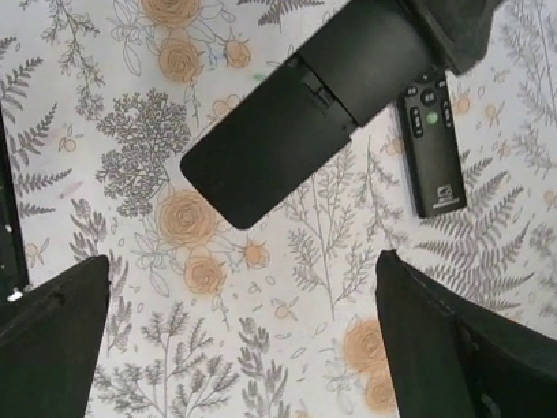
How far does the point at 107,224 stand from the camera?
1.155ft

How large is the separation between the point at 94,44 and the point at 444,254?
296mm

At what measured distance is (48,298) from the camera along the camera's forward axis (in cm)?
10.5

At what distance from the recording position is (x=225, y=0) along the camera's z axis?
353mm

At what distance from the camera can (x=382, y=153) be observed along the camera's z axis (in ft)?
1.305

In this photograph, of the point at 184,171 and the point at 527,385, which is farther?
the point at 184,171

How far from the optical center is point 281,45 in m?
0.367

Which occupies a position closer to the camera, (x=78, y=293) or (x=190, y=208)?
(x=78, y=293)

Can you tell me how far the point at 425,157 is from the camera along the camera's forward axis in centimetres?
39.2

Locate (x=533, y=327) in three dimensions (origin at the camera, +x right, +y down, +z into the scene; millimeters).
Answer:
(209, 97, 455)

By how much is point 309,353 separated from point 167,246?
13.4 cm

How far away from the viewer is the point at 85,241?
34.9cm

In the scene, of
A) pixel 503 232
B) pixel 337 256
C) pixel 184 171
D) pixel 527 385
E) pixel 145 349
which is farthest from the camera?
pixel 503 232

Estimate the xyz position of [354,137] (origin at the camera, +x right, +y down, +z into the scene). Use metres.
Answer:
(0.054, -0.052, 0.390)

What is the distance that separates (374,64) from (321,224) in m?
0.208

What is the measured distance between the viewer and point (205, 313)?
0.378 metres

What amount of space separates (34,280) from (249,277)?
0.144m

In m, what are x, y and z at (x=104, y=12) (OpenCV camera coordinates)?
(-0.111, -0.125, 0.333)

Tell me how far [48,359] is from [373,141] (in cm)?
32.4

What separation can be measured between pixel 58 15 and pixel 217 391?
0.911 feet

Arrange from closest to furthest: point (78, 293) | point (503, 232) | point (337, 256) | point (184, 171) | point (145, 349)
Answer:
point (78, 293) < point (184, 171) < point (145, 349) < point (337, 256) < point (503, 232)

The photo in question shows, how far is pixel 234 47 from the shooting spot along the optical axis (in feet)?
1.175

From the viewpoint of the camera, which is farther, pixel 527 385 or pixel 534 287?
pixel 534 287
